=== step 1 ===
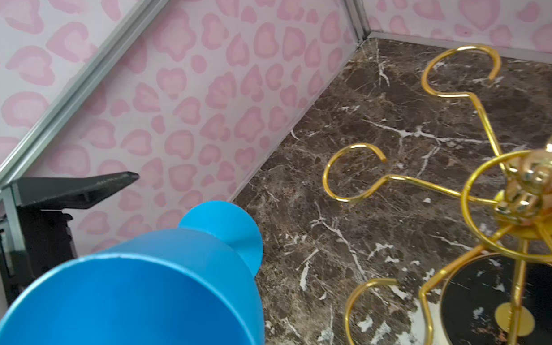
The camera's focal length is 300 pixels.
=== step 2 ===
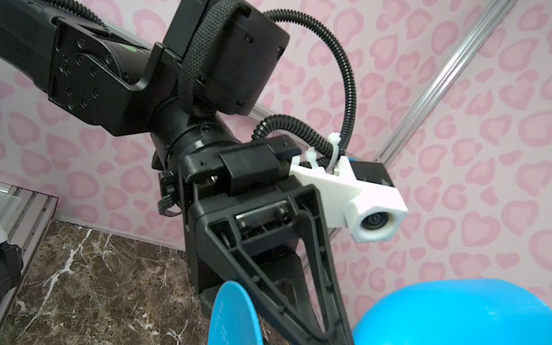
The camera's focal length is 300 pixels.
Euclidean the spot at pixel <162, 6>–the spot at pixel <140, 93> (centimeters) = 46
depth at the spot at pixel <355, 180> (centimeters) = 20
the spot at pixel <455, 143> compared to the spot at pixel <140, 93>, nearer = spot at pixel <140, 93>
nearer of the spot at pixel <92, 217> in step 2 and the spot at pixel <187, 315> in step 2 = spot at pixel <187, 315> in step 2
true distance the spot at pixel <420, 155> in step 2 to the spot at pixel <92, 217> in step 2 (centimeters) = 85
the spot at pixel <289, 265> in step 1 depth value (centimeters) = 58
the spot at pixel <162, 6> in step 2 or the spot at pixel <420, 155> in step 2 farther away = spot at pixel <420, 155> in step 2
